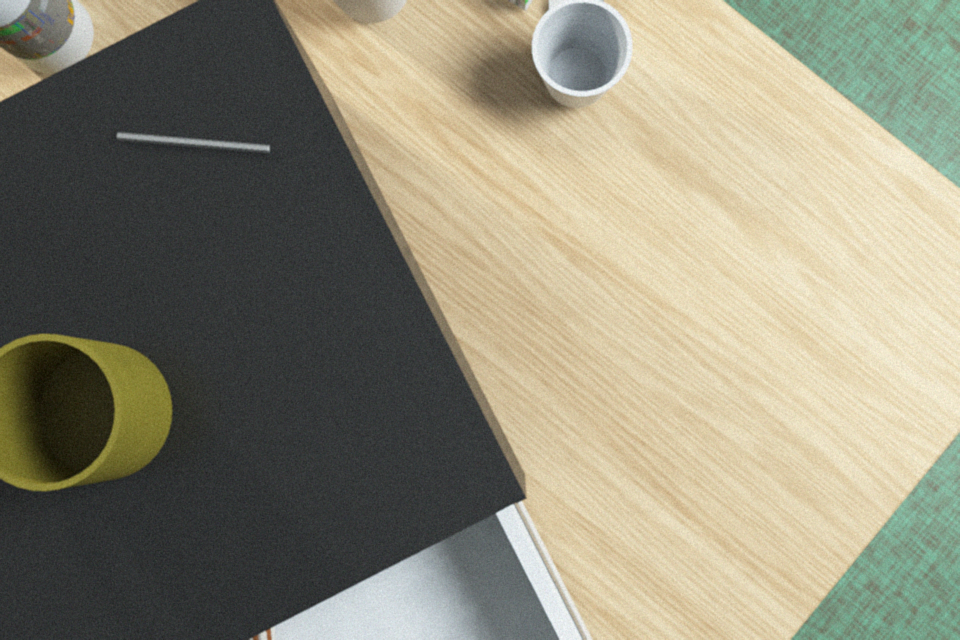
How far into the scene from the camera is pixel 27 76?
0.952m

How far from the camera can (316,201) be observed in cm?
68.3

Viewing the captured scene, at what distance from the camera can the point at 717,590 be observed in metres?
0.912

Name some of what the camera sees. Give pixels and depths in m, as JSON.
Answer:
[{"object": "cup", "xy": [581, 50], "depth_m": 0.937}]

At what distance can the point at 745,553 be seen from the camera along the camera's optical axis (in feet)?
2.995

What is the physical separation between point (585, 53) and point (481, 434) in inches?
14.66

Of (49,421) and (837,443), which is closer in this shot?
(49,421)

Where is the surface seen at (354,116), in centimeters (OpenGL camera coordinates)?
(-9.1, 14.7, -94.3)

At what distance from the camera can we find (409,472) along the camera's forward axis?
0.672m

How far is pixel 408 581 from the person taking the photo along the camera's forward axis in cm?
74.7

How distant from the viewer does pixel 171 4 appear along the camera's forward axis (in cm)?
95.3

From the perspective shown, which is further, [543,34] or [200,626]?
[543,34]

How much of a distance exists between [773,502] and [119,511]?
1.514 feet

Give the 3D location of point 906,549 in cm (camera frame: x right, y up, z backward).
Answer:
(50.6, -27.2, -154.5)

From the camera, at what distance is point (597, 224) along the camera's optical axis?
0.932 meters

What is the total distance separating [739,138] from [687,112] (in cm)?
4.2

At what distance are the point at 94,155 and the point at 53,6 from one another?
0.236 meters
